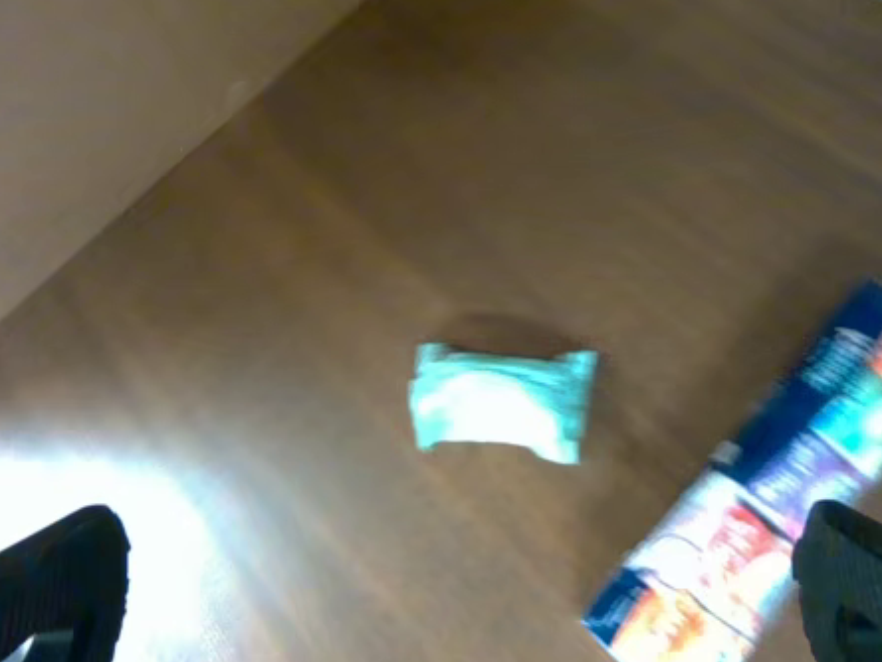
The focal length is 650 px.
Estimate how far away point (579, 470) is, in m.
0.426
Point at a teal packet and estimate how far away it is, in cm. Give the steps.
Pixel: (488, 399)
Edges: (410, 398), (588, 407)
Apparent span = √((588 − 410)² + (407 − 398)²) = 178 px
Real span ≈ 11.7 cm
Depth = focal length × real span ÷ apparent span = 650 × 11.7 ÷ 178 = 42.7 cm
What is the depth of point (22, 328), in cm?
53.8
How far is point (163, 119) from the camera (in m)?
0.533
